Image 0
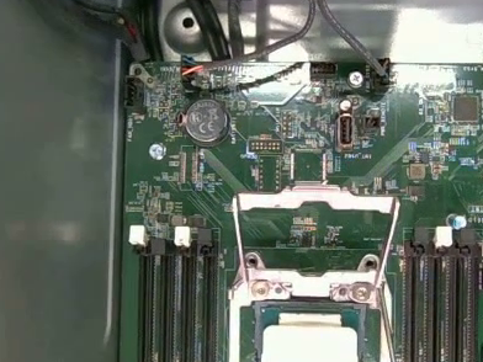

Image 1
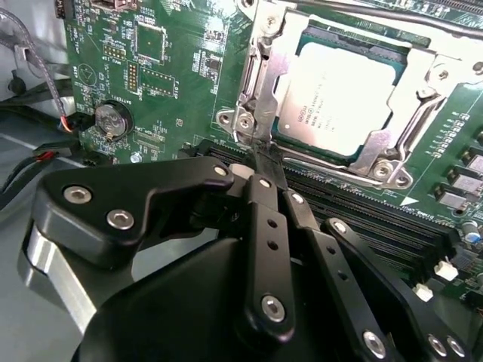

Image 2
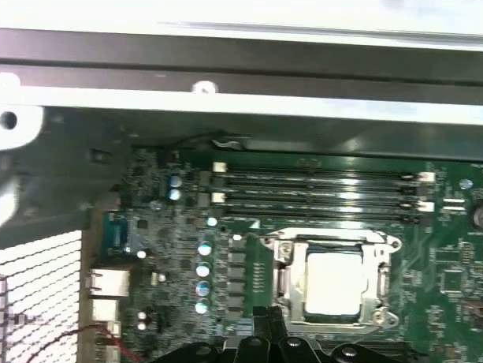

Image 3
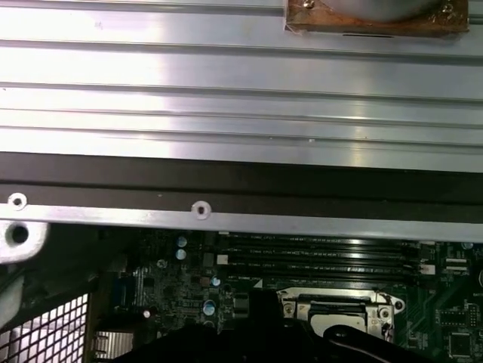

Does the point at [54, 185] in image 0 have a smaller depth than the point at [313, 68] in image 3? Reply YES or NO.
YES
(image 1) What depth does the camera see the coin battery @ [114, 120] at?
17.3 cm
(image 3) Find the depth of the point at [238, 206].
7.9 cm
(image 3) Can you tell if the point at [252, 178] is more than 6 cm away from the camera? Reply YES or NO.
YES
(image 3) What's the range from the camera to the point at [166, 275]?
22.1 cm
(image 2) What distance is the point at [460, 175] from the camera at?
23.0 cm
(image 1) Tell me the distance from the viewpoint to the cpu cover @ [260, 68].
13.1 cm
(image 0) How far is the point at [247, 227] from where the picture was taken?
23.1 cm
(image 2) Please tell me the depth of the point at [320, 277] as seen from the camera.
21.7 cm
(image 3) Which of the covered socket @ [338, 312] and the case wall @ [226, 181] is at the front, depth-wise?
The case wall
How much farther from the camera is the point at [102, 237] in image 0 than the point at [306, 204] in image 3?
14.4 cm
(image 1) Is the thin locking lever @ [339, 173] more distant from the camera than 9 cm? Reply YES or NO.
YES
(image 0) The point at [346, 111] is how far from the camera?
22.1 cm
